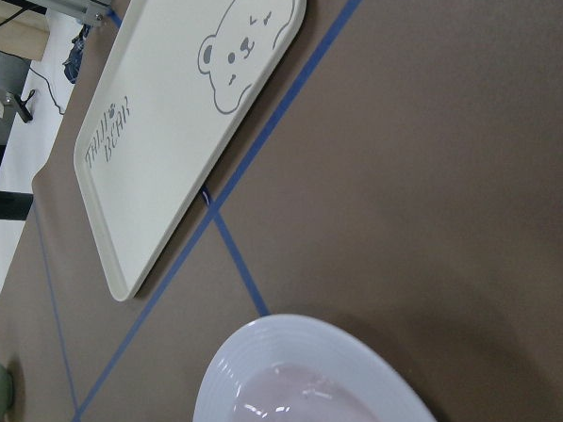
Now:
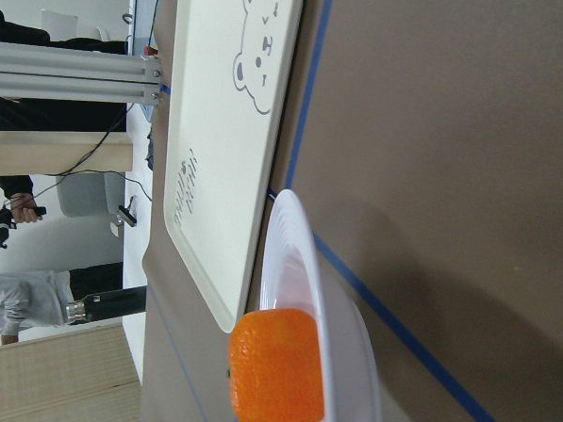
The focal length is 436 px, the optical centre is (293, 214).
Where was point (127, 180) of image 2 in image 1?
[32, 71]
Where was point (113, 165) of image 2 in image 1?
[20, 48]
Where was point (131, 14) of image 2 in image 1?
out of view
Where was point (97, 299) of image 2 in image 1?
out of view
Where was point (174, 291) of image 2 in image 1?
[64, 222]
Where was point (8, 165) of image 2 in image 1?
out of view
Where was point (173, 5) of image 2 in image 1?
out of view
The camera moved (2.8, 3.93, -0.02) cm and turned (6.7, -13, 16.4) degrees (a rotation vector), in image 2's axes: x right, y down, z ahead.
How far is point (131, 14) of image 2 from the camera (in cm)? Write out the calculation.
Match in image 1: out of view, so can't triangulate
Depth by eye ~ 110.2 cm
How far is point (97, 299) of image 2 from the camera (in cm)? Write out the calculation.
Match in image 1: out of view, so can't triangulate
Depth by eye ~ 111.6 cm
